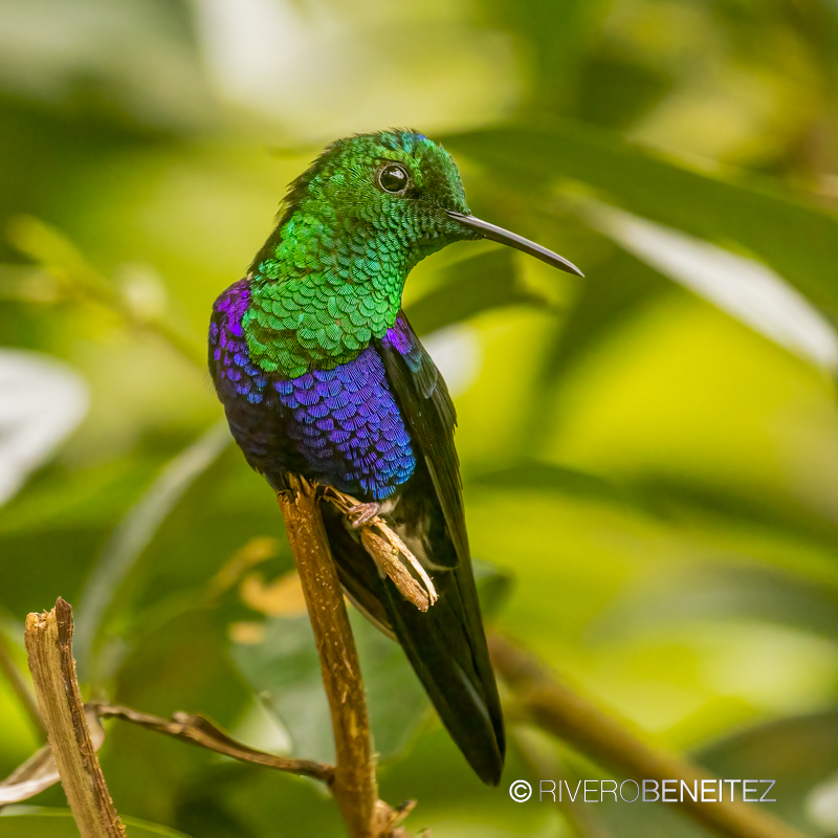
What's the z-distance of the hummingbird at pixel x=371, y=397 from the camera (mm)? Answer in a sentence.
Its depth is about 184 mm.
